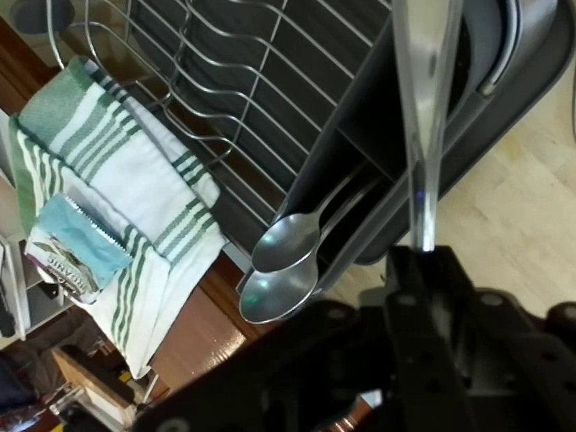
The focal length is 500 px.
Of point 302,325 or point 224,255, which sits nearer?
point 302,325

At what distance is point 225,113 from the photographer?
1.607ft

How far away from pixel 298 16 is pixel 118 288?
1.137 ft

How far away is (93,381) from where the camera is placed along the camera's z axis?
225.5cm

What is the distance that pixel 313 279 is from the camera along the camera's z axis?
346 mm

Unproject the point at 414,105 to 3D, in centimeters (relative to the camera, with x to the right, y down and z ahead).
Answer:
(4.1, -3.5, 15.8)

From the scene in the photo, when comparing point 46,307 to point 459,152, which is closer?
point 459,152

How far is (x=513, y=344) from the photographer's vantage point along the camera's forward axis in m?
0.097

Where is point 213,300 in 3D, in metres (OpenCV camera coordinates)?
(-0.068, 0.079, 0.468)

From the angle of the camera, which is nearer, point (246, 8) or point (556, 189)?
point (556, 189)

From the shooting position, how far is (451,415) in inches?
3.03

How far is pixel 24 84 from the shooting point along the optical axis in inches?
20.27

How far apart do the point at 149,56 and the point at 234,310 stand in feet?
0.886

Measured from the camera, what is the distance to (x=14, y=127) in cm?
50.2

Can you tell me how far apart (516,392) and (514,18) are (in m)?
0.193

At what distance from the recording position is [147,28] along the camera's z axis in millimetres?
506

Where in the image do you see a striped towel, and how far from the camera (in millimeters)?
(125,169), 473 millimeters

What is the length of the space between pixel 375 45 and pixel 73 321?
285.9cm
